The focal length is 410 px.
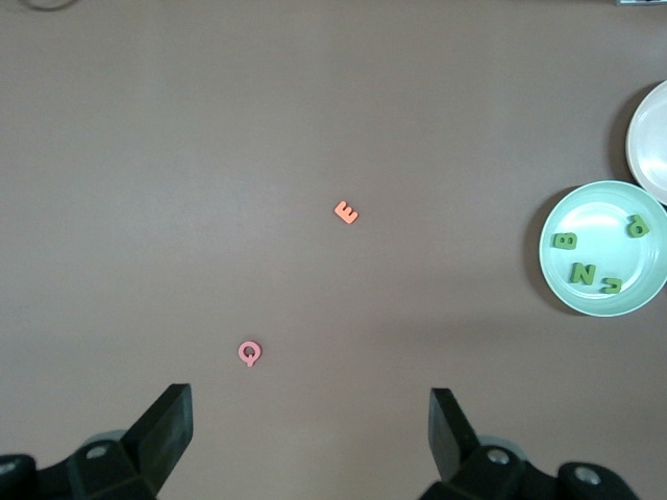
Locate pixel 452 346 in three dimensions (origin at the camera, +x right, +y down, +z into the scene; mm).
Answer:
(177, 140, 616)

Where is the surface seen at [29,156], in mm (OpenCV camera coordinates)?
(-466, -148, 608)

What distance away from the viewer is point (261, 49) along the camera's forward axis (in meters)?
0.60

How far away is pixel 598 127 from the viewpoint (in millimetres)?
601

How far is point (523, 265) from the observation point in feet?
2.00

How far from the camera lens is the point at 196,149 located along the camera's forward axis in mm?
606

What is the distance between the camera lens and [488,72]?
0.60 metres

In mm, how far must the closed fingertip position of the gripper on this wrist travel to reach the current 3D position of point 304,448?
520

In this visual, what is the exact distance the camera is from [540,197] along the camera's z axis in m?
0.61

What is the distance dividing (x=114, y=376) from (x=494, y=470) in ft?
2.18

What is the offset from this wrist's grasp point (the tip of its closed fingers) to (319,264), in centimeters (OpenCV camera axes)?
(-1.6, -4.8, 44.8)

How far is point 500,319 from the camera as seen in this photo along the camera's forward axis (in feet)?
2.01

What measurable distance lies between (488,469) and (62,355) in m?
0.71

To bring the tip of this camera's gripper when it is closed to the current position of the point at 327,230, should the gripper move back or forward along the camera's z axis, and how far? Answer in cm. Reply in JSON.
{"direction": "forward", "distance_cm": 44.6}

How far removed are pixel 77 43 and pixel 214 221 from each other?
13.21 inches

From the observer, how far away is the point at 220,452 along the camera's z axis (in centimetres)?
62.6

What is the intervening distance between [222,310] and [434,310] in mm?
322

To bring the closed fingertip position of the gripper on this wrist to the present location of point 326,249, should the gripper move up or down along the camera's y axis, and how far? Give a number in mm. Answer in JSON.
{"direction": "up", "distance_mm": 70}

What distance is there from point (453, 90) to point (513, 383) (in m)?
0.46

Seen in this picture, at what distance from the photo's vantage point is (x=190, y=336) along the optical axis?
0.62 metres

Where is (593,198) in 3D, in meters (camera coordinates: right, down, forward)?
(0.379, -0.083, 0.592)

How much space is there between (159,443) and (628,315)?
2.301 ft
